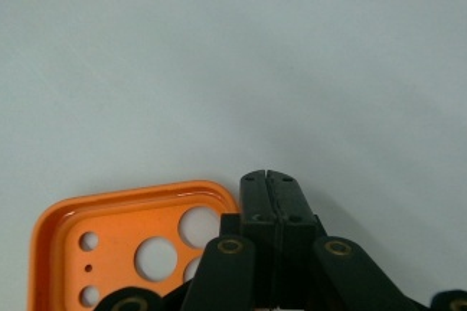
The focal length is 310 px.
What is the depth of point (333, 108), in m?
0.143
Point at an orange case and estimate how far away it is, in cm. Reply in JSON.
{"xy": [108, 252], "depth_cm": 12.5}
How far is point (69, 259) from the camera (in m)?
0.124
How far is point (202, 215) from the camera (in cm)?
12.9
